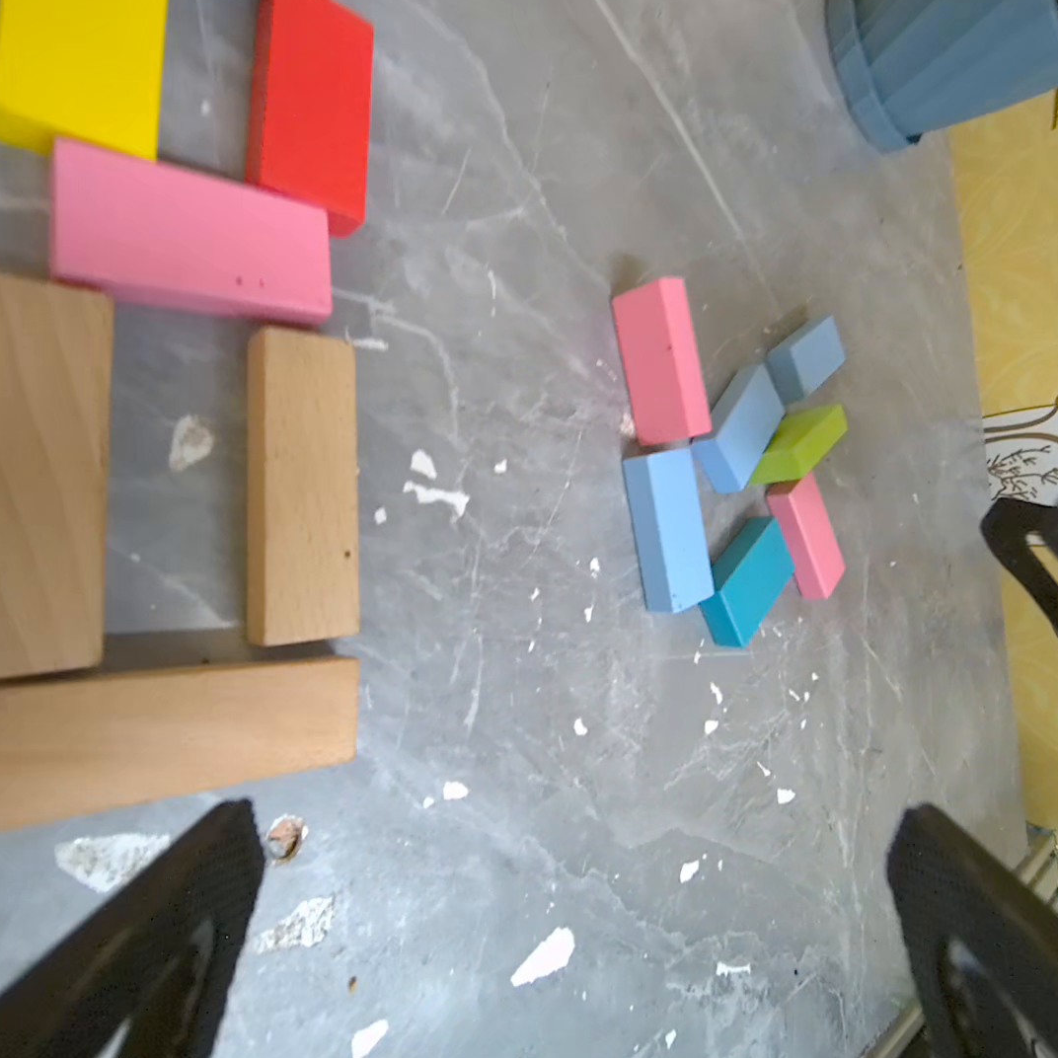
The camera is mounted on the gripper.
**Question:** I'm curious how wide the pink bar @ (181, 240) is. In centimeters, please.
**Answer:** Somewhere near 3.2 centimeters.

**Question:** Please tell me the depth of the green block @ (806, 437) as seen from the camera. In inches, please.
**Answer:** About 12.6 inches.

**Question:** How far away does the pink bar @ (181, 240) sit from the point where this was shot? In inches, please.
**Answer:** 6.2 inches or so.

